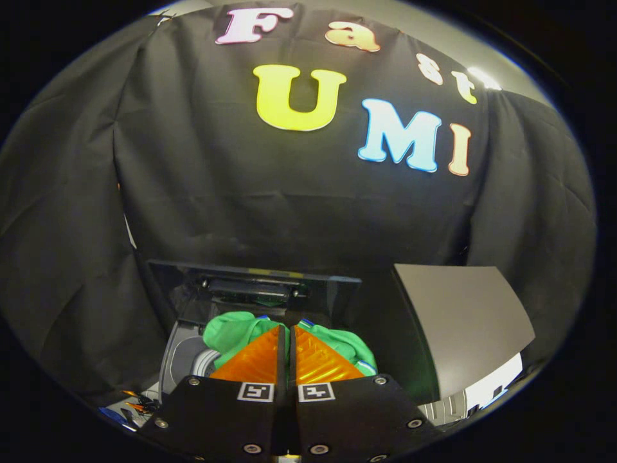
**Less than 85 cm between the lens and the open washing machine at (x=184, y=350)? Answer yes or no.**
Yes

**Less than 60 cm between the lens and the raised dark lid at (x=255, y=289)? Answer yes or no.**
Yes

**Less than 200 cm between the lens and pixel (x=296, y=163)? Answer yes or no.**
Yes

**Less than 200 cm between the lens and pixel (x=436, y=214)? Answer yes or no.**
Yes

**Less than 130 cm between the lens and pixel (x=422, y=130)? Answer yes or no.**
Yes

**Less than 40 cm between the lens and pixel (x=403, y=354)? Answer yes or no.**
Yes

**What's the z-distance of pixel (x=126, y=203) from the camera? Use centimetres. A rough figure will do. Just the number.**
54

